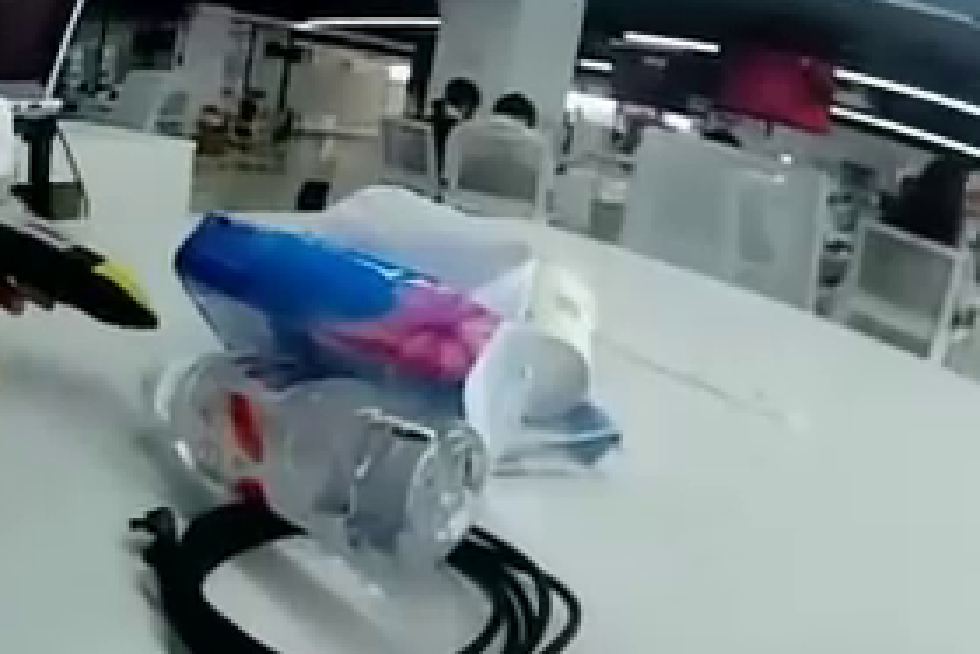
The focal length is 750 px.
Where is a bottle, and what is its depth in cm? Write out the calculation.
Position in the image: (376, 484)
Edges: (288, 516), (343, 380)
Size in the image = sqrt((343 - 288)^2 + (516 - 380)^2) = 147 px
Physical size ≈ 5.3 cm
Depth = focal length * physical size / size in the image = 750 * 5.3 / 147 = 27.0 cm
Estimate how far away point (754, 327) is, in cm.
82.2
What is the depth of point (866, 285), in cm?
212.8
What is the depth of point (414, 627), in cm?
25.1
